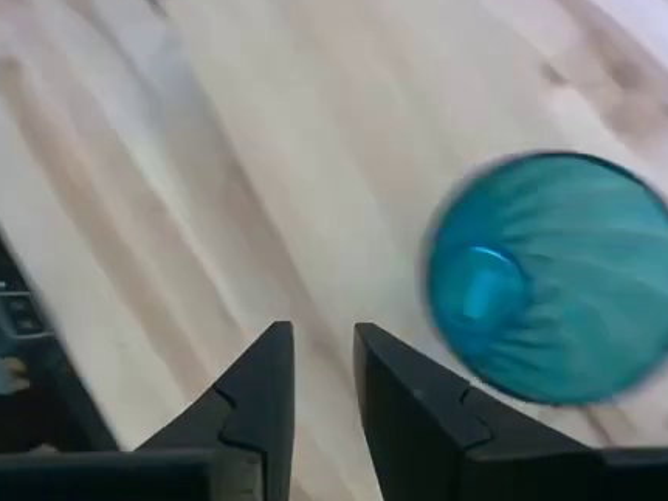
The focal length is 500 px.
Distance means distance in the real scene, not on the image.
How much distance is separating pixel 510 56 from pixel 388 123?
0.395 ft

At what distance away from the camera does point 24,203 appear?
0.435 metres

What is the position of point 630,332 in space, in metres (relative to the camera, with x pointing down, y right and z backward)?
(0.030, 0.109, -0.195)

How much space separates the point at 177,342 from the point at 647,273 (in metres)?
0.330

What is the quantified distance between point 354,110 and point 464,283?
5.66 inches

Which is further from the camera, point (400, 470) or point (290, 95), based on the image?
point (290, 95)

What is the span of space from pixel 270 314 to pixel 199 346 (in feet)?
0.216

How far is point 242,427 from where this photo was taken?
0.062 m

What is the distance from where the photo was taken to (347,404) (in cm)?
38.8

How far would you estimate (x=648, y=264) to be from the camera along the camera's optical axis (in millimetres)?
195

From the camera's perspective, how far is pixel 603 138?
0.389 meters

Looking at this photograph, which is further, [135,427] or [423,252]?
[135,427]

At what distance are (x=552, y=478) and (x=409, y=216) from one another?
0.315m

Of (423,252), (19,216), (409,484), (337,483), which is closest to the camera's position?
(409,484)

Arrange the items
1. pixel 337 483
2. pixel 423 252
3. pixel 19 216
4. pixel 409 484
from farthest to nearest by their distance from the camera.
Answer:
pixel 19 216 → pixel 337 483 → pixel 423 252 → pixel 409 484

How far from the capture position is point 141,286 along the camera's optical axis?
415mm

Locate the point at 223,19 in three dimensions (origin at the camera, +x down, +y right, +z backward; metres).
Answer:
(-0.177, -0.085, -0.381)

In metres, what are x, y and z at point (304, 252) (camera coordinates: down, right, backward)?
(0.001, -0.022, -0.360)

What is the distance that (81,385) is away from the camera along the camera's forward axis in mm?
412

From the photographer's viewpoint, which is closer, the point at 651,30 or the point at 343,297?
the point at 343,297

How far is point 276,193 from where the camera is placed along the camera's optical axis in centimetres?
36.6

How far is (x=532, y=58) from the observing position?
0.401 metres
